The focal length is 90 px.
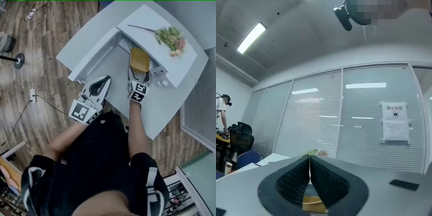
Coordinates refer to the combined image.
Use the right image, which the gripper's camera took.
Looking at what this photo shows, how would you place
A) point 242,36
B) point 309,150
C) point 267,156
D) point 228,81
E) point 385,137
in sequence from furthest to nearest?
point 228,81
point 242,36
point 267,156
point 309,150
point 385,137

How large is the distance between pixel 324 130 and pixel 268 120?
145.2cm

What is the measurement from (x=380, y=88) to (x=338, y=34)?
1.860 metres

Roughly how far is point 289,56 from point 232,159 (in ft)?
10.350

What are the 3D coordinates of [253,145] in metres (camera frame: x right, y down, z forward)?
(-1.810, 0.998, 1.824)

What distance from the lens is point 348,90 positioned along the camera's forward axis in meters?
1.370

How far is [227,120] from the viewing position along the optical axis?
217.0cm

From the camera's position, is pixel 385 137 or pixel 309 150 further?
pixel 309 150

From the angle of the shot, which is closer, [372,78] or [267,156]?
[372,78]

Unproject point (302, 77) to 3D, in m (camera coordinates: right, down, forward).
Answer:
(-0.459, -0.677, 1.909)

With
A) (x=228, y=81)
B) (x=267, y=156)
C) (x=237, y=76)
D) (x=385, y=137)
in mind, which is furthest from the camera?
(x=237, y=76)

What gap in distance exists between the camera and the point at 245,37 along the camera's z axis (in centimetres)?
132.8

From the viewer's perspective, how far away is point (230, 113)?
89.37 inches

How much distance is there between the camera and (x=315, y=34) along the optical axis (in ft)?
6.699

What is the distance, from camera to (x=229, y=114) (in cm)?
224.8

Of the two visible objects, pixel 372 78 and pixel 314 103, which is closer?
pixel 372 78

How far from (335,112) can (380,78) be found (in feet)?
2.805

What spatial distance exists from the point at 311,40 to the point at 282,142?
274.2 centimetres

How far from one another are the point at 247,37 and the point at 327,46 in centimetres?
194.5

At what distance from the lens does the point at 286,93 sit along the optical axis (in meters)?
1.955

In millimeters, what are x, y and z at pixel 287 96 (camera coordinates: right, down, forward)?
(-797, -264, 1885)

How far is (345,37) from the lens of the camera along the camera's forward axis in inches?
73.06

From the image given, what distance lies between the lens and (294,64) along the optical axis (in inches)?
89.48
